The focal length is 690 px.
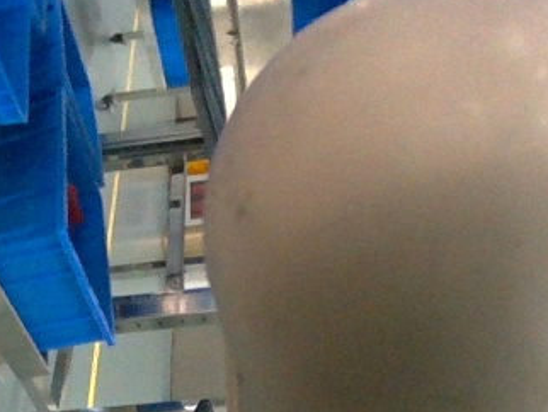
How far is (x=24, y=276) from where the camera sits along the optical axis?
1.22 meters

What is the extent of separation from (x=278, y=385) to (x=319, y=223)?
0.046 ft

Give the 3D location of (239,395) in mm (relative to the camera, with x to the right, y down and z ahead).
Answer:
(-3, 18, 62)

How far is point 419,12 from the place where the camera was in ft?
0.19

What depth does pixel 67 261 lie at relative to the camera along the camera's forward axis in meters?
1.22

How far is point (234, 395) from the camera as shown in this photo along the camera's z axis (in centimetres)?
6.5

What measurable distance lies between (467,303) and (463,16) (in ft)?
0.08

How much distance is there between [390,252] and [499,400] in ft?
0.05

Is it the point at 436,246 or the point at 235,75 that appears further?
the point at 235,75

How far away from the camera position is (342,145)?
0.176 ft

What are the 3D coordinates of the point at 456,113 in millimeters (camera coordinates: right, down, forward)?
(14, -7, 53)

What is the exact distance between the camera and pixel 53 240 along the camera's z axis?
1180 millimetres

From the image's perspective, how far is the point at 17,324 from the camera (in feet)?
4.13

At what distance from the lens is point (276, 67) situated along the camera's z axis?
2.48 inches

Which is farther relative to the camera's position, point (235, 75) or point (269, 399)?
point (235, 75)

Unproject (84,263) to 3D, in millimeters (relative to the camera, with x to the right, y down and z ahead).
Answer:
(-439, 133, 1552)

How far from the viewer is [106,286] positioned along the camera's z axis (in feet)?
5.02

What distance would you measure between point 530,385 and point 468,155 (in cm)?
1.9

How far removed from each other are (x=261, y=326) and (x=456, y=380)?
16 millimetres
